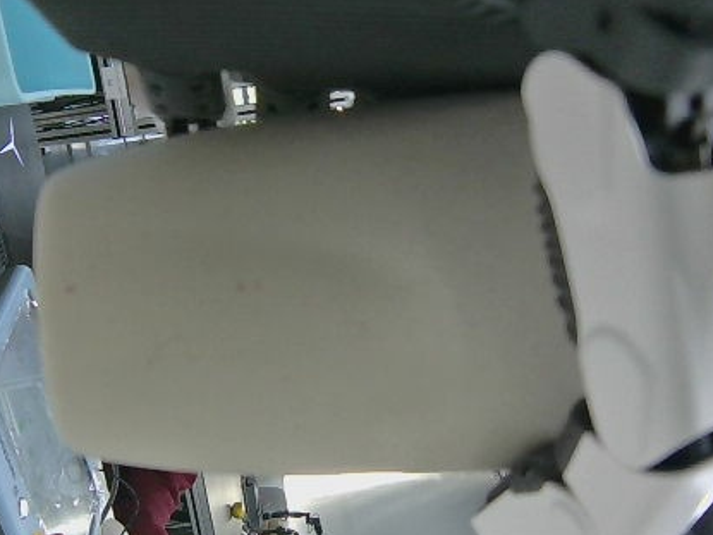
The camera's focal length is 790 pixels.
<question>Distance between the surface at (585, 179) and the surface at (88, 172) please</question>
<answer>A straight line from the surface at (585, 179) to the surface at (88, 172) would be 74 millimeters long.</answer>
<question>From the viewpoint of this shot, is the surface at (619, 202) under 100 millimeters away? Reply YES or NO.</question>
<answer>YES.</answer>
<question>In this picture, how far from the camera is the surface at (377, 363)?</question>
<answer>The surface at (377, 363) appears at a camera distance of 104 millimeters.</answer>
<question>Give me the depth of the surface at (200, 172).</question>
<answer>The range from the camera to the surface at (200, 172) is 113 millimeters.</answer>
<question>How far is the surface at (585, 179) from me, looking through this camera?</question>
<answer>The camera sees the surface at (585, 179) at a depth of 79 millimeters.</answer>
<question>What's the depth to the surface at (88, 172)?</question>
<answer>From the viewpoint of this photo, the surface at (88, 172) is 119 millimeters away.</answer>
